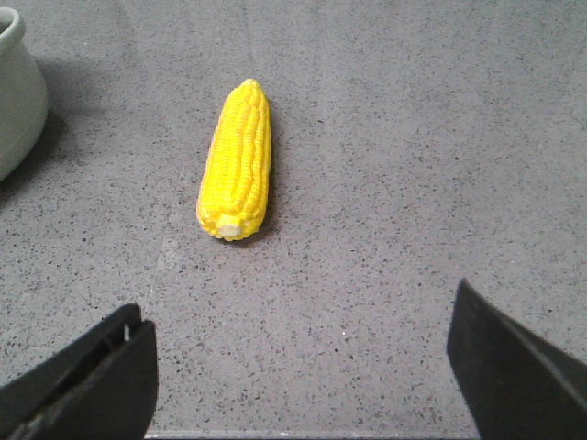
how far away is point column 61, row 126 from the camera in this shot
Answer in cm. 44.4 cm.
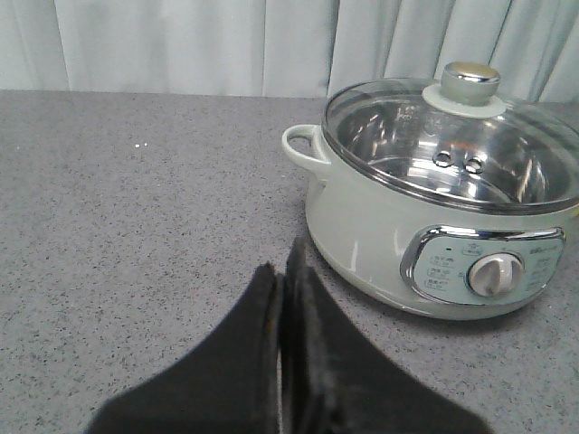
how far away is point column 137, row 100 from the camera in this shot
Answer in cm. 72.5 cm.
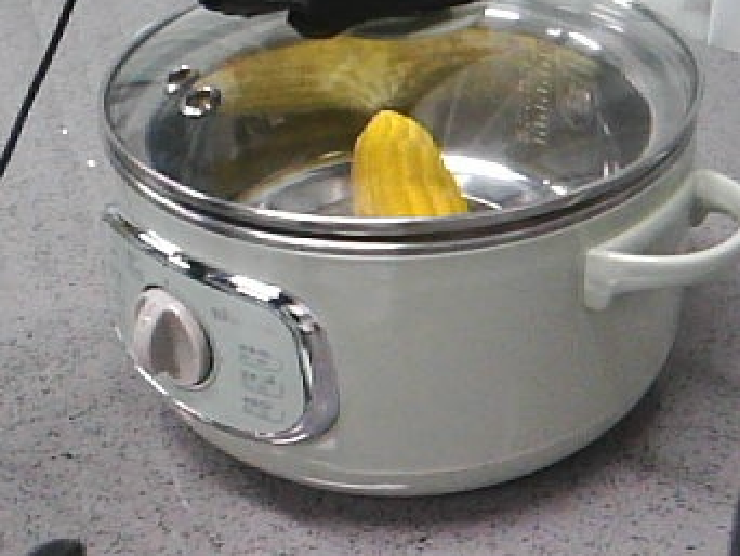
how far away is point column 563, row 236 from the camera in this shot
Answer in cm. 35.0 cm.
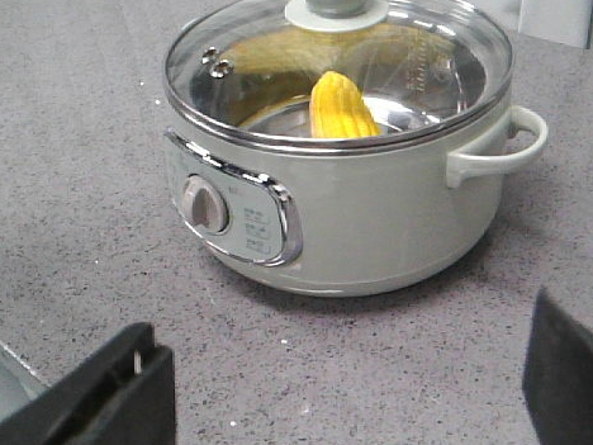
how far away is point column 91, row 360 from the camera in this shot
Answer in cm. 10.0 cm.
